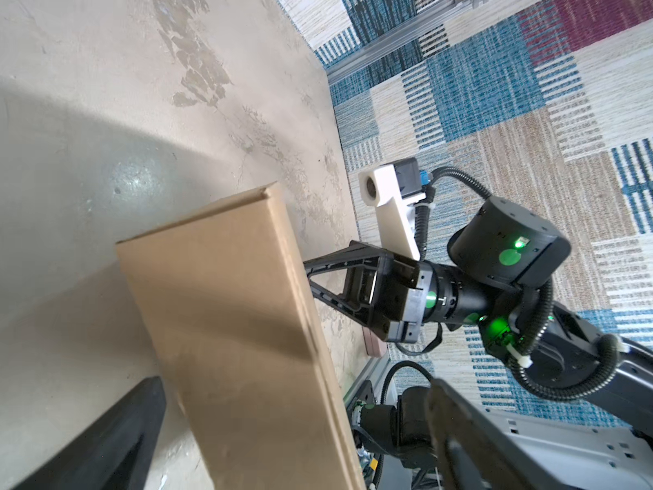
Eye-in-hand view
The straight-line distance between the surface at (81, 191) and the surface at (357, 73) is 31.1 inches.
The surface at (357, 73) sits 30.8 inches from the camera.
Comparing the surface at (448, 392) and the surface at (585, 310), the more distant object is the surface at (585, 310).
